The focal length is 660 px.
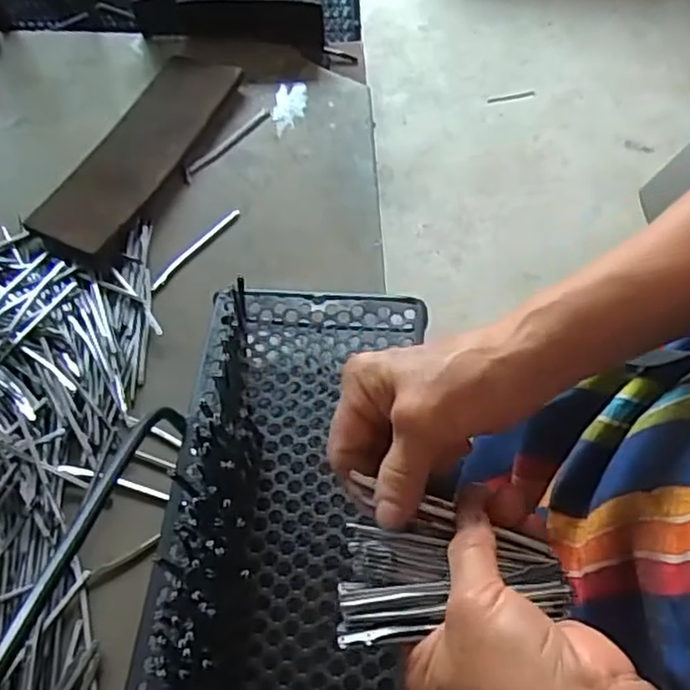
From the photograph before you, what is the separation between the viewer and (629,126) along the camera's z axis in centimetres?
133.3

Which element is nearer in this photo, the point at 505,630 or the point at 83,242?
the point at 505,630

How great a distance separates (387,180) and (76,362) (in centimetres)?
89.5

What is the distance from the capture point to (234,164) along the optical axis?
62.9 centimetres

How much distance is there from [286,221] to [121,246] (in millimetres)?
142

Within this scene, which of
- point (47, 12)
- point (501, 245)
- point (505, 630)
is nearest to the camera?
point (505, 630)

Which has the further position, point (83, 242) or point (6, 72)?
point (6, 72)

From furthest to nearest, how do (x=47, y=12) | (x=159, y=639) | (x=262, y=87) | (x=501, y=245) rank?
1. (x=501, y=245)
2. (x=47, y=12)
3. (x=262, y=87)
4. (x=159, y=639)

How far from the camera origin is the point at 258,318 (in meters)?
0.460

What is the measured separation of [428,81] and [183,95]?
0.919m

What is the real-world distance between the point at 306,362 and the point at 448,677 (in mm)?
219

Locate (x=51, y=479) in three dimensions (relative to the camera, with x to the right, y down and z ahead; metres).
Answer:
(-0.210, 0.097, 0.476)

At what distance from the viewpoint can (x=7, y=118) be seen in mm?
664

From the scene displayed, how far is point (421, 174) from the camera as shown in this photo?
1.312 m

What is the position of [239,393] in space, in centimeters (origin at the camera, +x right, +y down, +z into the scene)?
(-6.8, 3.2, 42.9)

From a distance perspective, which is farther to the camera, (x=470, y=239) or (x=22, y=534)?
(x=470, y=239)

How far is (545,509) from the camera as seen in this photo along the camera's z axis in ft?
1.378

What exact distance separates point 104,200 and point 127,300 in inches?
4.22

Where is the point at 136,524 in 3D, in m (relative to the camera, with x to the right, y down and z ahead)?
(-0.146, 0.126, 0.464)

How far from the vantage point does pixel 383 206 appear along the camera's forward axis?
1.254 metres

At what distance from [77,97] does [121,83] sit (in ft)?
0.153

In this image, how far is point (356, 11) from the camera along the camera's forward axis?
0.909 metres

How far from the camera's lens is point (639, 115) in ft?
4.395
